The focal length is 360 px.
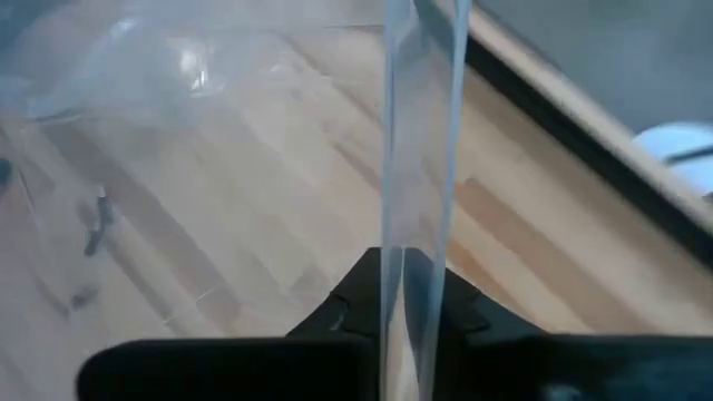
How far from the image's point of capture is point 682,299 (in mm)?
294

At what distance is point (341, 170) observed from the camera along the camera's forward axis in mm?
356

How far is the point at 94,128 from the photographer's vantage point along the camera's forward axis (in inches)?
16.42

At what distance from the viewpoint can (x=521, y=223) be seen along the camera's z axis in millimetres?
321

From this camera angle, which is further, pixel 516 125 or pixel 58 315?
pixel 58 315

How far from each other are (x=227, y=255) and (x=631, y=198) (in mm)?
380

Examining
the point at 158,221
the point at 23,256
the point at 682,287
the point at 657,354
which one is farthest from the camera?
the point at 23,256

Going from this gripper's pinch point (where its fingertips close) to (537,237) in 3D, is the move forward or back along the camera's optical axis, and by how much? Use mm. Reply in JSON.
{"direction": "forward", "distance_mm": 209}

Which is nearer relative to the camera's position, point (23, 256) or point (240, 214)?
point (240, 214)

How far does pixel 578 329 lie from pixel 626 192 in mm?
124

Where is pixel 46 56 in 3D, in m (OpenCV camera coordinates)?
(-0.384, -0.178, 0.434)

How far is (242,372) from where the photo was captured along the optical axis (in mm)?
35

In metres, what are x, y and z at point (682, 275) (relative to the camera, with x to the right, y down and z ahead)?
(0.263, 0.060, 0.294)

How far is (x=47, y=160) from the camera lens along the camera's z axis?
1.407 feet

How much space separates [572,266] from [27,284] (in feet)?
1.96

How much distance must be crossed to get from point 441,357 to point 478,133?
29.1cm

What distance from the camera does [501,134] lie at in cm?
32.6

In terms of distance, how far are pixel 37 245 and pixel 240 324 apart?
278mm

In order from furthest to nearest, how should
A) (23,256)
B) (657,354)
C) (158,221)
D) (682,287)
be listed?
(23,256) → (158,221) → (682,287) → (657,354)

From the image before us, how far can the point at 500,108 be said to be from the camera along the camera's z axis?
1.073 feet

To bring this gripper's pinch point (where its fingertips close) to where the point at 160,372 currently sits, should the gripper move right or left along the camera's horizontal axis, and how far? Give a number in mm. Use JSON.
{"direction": "left", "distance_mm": 31}

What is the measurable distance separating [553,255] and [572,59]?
0.564 feet

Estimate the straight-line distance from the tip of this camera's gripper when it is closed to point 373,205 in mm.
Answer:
240

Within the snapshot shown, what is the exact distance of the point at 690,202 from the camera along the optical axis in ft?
0.94

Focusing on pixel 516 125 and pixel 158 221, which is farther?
pixel 158 221

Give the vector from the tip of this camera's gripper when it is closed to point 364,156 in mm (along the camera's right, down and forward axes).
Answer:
(-8, -63, 243)

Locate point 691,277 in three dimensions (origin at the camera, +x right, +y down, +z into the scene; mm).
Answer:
(269, 62, 293)
